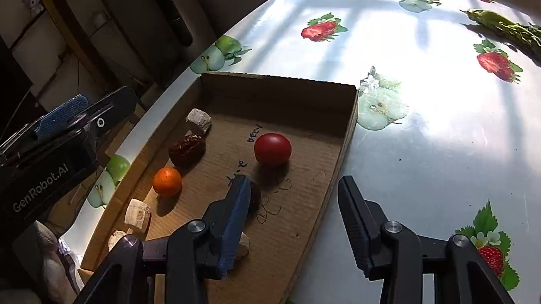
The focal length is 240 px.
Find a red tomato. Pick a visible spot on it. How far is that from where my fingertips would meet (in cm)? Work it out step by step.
Where the fingertips would meet: pixel (294, 184), depth ≈ 12.9 cm
Red tomato: pixel (273, 149), depth ≈ 19.1 cm
Forward = object depth − fingertip depth = 19.1 − 12.9 = 6.2 cm
Right of the fingertips ≈ -1.6 cm
Down from the fingertips ≈ -1.2 cm
Straight-line distance = √(forward² + right² + down²) = √(6.2² + (-1.6)² + (-1.2)²) = 6.5 cm
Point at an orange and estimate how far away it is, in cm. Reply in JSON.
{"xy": [168, 180], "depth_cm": 20.1}
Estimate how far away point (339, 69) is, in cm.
27.3
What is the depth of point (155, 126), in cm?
27.6
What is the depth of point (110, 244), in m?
0.163
